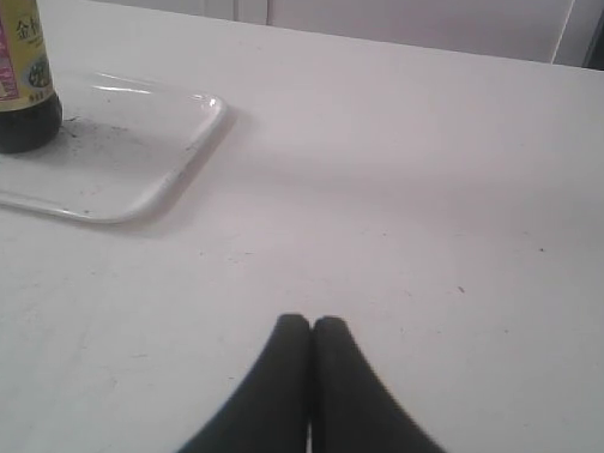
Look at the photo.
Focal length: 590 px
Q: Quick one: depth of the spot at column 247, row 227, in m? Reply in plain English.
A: Looking through the camera, the spot at column 247, row 227 is about 0.396 meters away.
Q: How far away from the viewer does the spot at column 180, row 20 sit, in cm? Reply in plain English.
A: The spot at column 180, row 20 has a depth from the camera of 68.6 centimeters.
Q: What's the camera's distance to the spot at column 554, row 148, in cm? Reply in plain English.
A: The z-distance from the camera to the spot at column 554, row 148 is 51.7 centimeters.
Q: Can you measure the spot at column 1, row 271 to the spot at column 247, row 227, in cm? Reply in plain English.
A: The spot at column 1, row 271 and the spot at column 247, row 227 sit about 14.7 centimeters from each other.
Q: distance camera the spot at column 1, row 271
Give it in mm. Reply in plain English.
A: In camera coordinates, the spot at column 1, row 271 has a depth of 347 millimeters.
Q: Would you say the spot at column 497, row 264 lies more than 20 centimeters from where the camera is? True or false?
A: True
